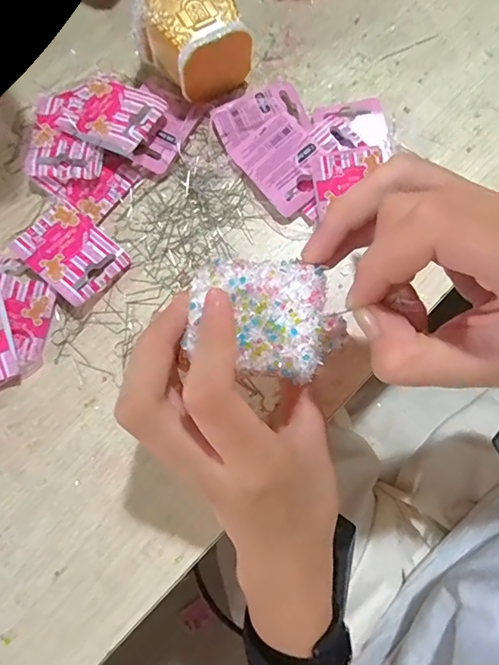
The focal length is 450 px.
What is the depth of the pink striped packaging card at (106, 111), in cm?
29.2
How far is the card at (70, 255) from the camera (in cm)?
27.6
